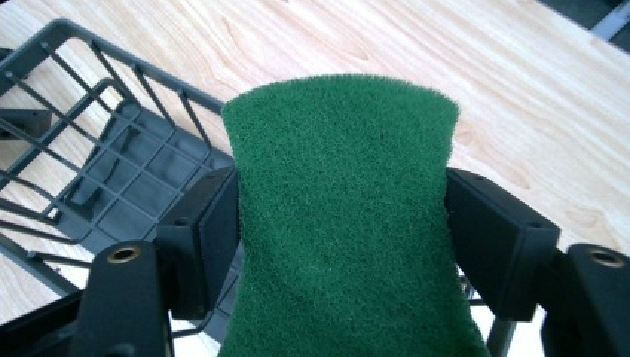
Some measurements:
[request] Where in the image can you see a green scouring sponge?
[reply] (342, 216)
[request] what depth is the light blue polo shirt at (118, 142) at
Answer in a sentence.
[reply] This image doesn't seem to have a light blue polo shirt in it.
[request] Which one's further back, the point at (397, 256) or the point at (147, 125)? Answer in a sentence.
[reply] The point at (147, 125) is the more distant one.
